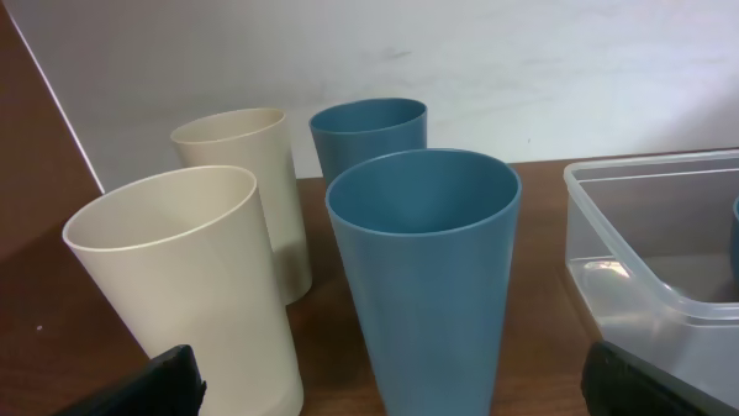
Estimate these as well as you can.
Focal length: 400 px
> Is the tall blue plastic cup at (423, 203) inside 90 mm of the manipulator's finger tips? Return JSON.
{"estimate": false}
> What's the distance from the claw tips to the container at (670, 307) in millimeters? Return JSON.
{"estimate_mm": 188}
